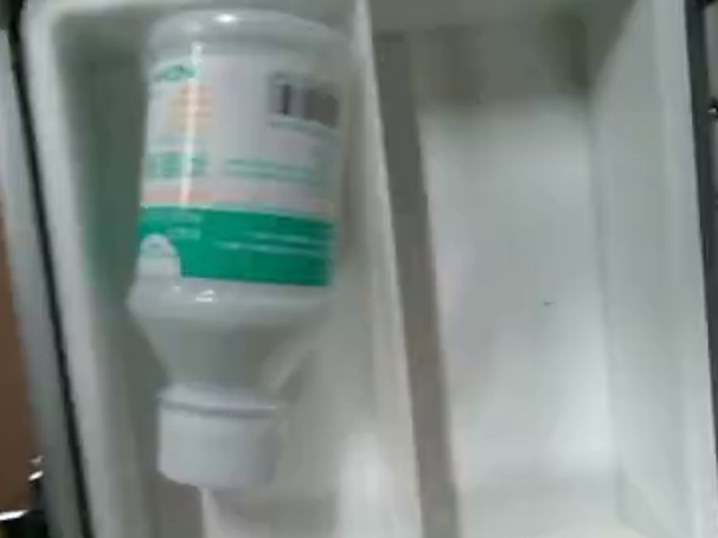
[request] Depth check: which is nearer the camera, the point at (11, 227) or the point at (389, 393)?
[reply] The point at (11, 227)
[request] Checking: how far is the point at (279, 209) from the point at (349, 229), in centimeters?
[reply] 4.2 centimetres
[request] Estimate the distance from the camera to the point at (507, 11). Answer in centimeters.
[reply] 19.4 centimetres
